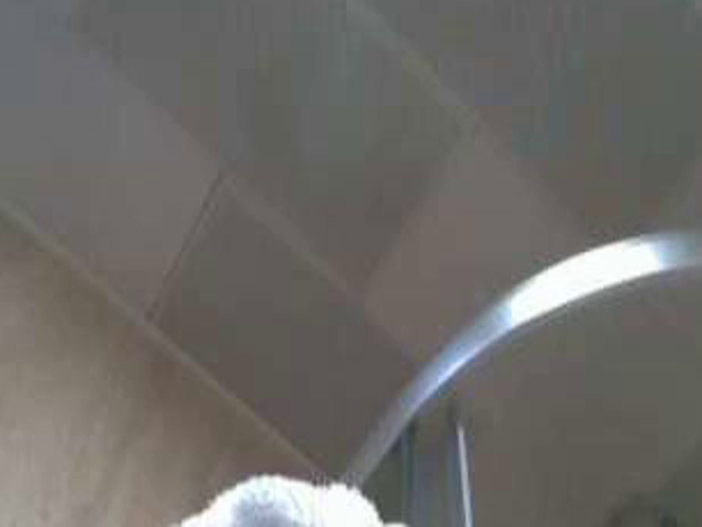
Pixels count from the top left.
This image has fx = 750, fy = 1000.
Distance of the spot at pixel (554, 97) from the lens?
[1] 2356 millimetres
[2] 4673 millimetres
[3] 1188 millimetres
[3]
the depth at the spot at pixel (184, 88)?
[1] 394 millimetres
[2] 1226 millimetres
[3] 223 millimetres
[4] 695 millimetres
[2]
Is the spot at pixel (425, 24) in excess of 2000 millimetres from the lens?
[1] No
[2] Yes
[1]
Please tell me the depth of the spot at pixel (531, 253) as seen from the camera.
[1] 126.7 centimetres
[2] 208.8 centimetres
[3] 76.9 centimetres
[1]
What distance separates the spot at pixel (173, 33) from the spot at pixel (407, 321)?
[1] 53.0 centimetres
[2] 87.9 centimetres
[1]
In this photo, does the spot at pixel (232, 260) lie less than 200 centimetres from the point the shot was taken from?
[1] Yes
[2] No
[1]
